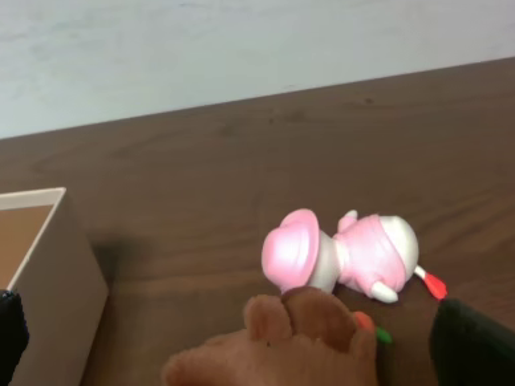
Q1. With +z pointing forward from the camera, does the brown plush toy at 292,365 have the greater z coordinate compared with the pink toy at 365,259?
A1. no

Q2. If a sonar at the camera pinged, whose echo would come back first, the pink toy at 365,259 or the brown plush toy at 292,365?
A2. the brown plush toy

Q3. If this picture were rotated 90 degrees counterclockwise, which of the brown plush toy at 292,365 or the pink toy at 365,259 would be further left?
A3. the pink toy

